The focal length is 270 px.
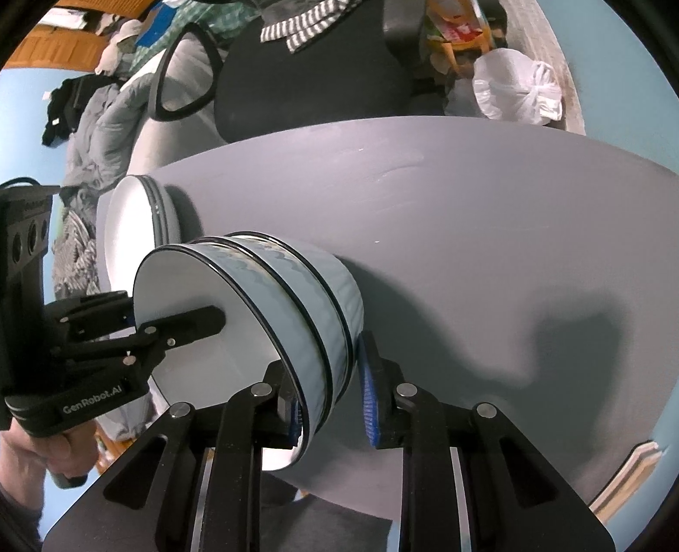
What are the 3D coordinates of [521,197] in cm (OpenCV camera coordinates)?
(10.8, -4.6, 12.5)

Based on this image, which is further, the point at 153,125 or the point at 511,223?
the point at 153,125

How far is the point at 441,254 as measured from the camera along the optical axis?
152 millimetres

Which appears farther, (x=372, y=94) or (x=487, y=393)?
(x=372, y=94)

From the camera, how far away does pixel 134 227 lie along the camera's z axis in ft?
0.84

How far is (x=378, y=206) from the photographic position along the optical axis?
16.3cm

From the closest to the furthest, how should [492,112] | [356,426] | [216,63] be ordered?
[356,426], [492,112], [216,63]

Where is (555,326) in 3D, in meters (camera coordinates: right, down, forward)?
(0.139, 0.032, 0.127)

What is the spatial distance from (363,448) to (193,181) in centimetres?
30.5

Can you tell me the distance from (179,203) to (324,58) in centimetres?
36.4

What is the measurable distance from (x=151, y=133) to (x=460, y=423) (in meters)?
1.05

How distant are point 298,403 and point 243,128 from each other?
545 mm

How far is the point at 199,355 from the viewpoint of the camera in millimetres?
141

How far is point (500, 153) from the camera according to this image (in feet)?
0.41

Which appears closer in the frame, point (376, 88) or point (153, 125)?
point (376, 88)

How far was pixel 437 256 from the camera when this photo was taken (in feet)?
0.51

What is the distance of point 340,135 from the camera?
164mm

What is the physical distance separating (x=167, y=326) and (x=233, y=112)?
51.7 cm

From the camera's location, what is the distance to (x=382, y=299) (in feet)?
0.56

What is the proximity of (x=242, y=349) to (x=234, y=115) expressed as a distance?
20.25 inches

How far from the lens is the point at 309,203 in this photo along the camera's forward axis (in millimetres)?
182

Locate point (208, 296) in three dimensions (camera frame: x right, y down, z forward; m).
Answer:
(-0.076, 0.012, 0.140)

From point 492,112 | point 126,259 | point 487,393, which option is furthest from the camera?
point 492,112
